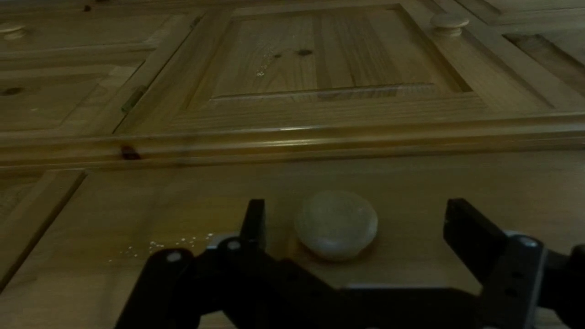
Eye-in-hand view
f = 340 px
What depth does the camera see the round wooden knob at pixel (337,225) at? Around 17.6 centimeters.
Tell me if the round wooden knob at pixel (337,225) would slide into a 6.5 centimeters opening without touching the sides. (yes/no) yes
